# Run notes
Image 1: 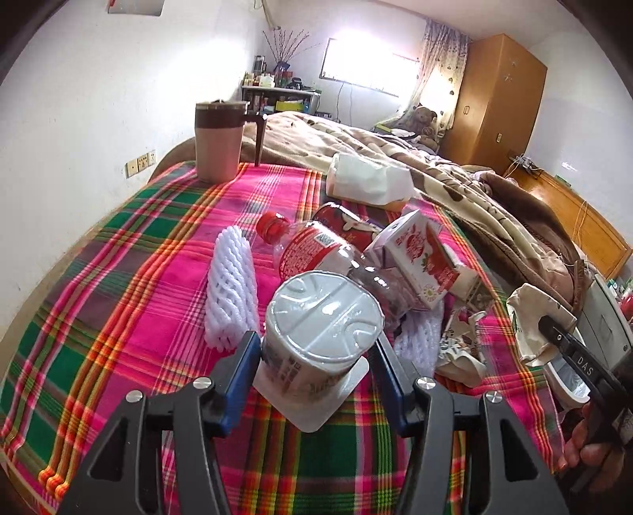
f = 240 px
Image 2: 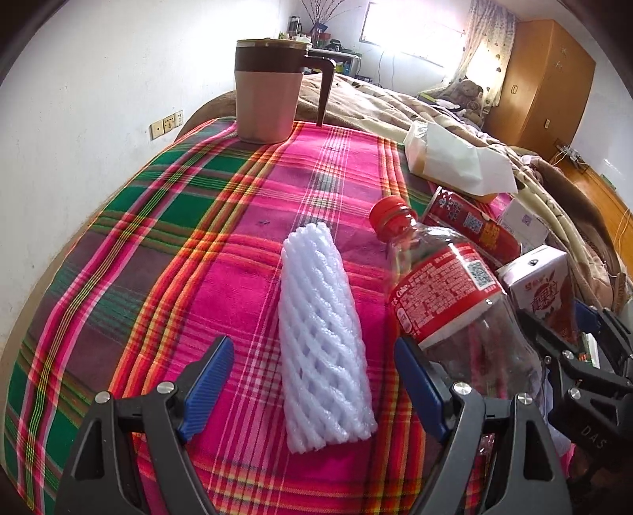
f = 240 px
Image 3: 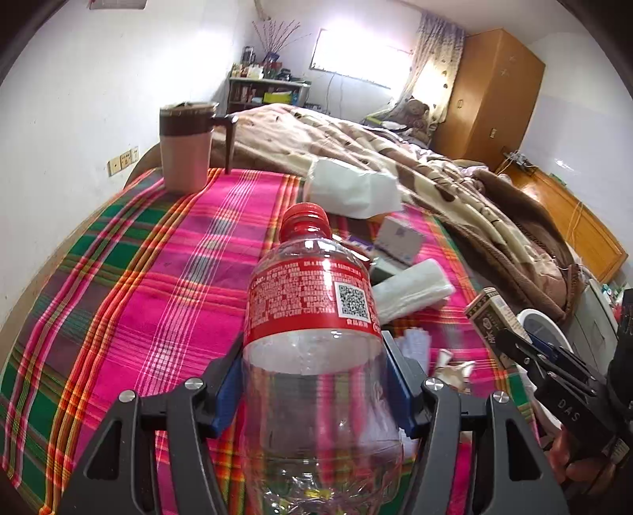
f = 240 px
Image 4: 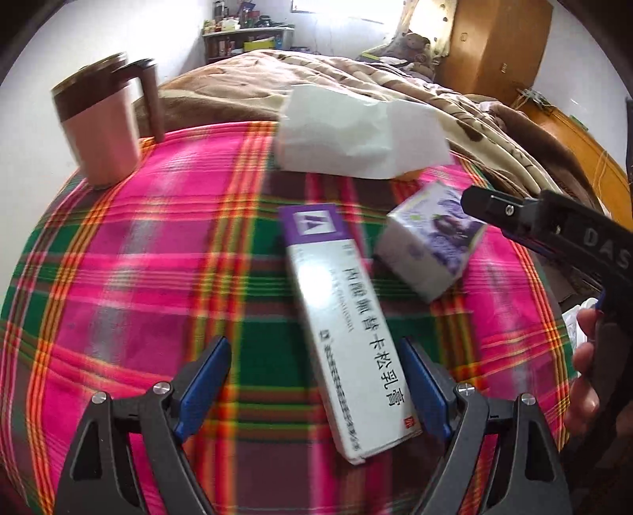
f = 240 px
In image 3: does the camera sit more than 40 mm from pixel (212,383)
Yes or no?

Yes

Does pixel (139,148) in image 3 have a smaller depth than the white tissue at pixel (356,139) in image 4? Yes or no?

No

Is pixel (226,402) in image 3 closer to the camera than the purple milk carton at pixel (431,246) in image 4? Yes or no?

Yes

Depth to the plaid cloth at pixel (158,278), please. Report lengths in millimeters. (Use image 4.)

128 mm

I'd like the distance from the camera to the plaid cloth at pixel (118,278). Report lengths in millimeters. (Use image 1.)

181 mm

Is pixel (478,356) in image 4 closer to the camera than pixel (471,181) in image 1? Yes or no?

Yes

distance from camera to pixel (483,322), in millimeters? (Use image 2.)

90 mm

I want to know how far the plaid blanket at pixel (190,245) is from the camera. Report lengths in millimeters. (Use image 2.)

150 mm

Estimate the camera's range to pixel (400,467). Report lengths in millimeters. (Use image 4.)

88 mm

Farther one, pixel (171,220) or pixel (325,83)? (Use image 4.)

Pixel (325,83)

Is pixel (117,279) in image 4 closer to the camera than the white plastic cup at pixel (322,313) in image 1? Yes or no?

No

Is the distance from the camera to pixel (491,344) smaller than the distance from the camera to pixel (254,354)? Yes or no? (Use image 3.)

No

